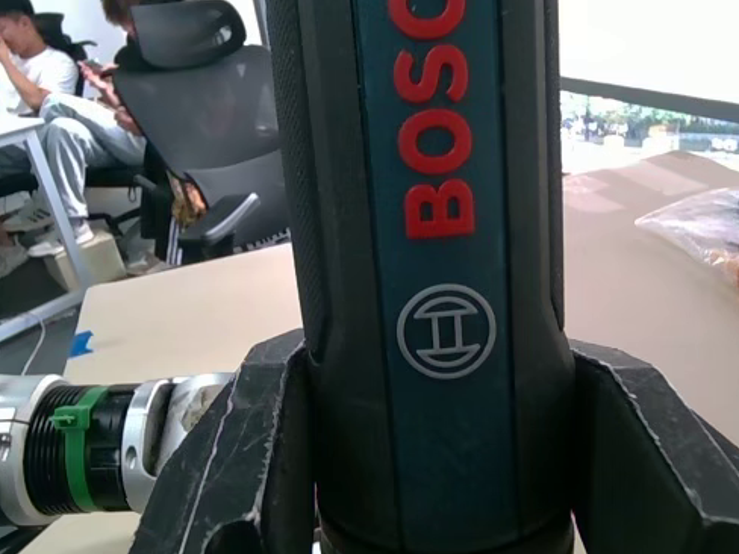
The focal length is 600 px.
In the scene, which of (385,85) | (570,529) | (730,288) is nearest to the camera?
(385,85)

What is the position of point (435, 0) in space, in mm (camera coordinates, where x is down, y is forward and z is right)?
(-29, 62, 7)

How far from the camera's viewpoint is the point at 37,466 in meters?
0.272

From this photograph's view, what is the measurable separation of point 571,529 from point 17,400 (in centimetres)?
28.1

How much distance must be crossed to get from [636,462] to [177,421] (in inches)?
9.86

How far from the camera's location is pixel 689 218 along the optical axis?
22.66 inches

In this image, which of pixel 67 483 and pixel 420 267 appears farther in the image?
pixel 67 483

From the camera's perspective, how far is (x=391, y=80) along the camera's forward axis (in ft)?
0.209

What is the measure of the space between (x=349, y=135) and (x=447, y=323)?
0.079 feet

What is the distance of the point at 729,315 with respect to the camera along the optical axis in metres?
0.460

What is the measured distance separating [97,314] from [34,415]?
0.350 meters

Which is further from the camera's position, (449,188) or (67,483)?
(67,483)

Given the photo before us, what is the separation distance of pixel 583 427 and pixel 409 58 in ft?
0.170

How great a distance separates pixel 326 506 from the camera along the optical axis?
0.083 meters

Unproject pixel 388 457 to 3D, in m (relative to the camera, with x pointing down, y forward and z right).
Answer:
(0.023, 0.074, 0.002)

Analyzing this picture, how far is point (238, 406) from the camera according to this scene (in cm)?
7.0

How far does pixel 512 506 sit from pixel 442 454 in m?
0.012

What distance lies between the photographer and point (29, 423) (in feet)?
0.911

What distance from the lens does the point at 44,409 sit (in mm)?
283

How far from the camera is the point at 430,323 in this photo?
6.9cm

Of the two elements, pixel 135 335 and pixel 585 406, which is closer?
pixel 585 406

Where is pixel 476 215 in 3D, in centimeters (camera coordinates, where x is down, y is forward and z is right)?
(-0.7, 6.6, 1.2)

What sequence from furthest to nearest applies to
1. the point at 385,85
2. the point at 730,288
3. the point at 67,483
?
the point at 730,288, the point at 67,483, the point at 385,85
